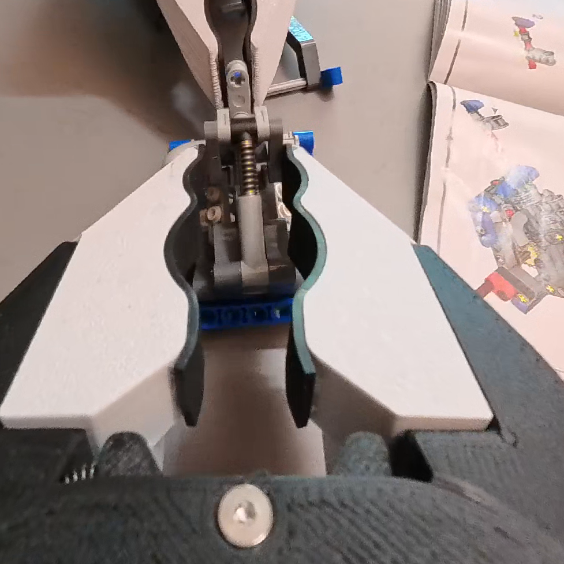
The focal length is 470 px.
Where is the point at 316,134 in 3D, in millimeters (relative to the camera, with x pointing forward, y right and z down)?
(207, 15, -71)

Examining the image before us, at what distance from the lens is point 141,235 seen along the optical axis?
93 millimetres

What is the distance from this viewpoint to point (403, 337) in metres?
0.079

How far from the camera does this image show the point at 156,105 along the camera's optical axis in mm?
198

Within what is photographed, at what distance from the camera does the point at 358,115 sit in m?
0.215

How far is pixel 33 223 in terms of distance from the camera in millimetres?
171

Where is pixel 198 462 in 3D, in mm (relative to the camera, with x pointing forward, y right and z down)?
(158, -27, 53)

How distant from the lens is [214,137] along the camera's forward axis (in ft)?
0.439

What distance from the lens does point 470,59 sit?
22.3 cm

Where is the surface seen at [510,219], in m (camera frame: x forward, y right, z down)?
(0.199, 0.093, -0.029)

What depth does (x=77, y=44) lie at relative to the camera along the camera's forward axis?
0.202m

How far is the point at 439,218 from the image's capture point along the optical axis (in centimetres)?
19.6
